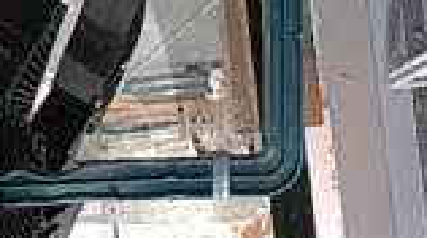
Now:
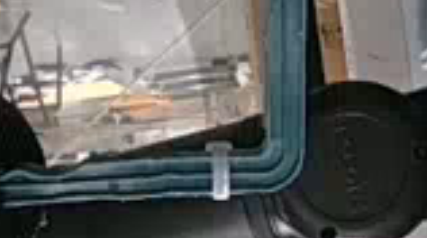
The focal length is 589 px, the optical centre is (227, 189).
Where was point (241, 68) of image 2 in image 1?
[215, 75]
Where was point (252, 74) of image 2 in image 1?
[225, 80]
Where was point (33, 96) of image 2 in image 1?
hidden
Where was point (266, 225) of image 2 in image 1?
moved
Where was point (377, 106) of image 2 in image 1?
moved
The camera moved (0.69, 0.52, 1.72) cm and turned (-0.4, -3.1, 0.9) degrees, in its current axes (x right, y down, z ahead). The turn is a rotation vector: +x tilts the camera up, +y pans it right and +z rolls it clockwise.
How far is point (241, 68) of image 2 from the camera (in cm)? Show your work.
Match in image 1: (215, 75)
Lens distortion: small
With the camera's turn undone = (215, 75) rotated by (0.4, 3.1, -0.9) degrees = (245, 71)
Shift in x = 245 - 241 = 4 px, too small to triangulate
Estimated depth: about 68.7 cm
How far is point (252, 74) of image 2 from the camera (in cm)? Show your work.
Match in image 1: (225, 80)
Lens distortion: small
With the camera's turn undone = (225, 80) rotated by (0.4, 3.1, -0.9) degrees = (255, 75)
Shift in x = 255 - 252 = 3 px, too small to triangulate
Estimated depth: about 68.7 cm
